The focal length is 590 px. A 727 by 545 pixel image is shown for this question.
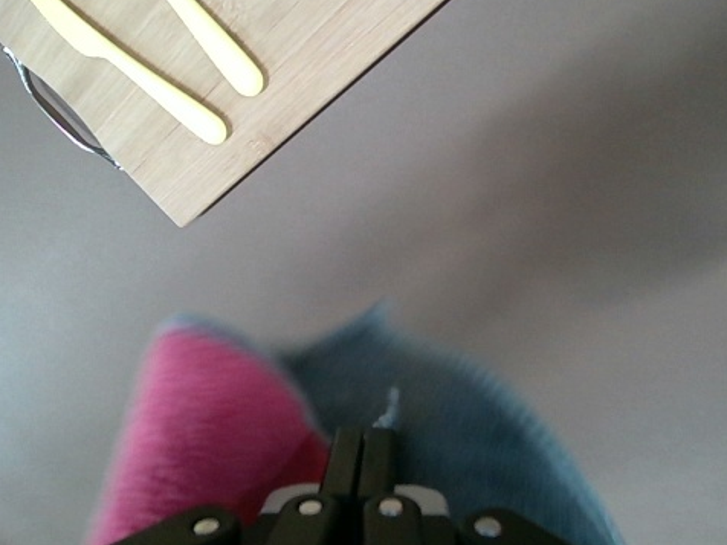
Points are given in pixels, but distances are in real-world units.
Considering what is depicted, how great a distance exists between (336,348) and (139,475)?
0.277 feet

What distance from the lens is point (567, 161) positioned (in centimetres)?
36.2

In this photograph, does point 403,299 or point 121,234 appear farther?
point 121,234

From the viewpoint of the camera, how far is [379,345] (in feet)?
0.755

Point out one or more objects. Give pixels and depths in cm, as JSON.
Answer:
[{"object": "cloth", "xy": [220, 414], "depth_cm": 17.0}]

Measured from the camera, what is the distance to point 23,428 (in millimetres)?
692

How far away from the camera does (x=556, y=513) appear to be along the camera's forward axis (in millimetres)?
152

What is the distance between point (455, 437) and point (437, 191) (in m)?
0.249

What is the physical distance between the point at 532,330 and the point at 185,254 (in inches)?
11.11

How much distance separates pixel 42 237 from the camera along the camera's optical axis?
0.528 metres

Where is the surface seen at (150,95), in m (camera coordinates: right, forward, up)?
(-0.145, 0.410, 0.121)

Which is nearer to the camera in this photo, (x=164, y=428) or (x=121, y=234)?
(x=164, y=428)

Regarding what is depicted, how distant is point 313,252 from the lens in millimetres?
456

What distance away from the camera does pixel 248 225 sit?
18.10 inches

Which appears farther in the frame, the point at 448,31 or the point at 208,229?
the point at 208,229

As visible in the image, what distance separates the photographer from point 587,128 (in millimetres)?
349

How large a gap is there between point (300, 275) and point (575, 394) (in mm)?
234

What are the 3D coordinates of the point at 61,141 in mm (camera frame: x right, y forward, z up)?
(-233, 469, 102)
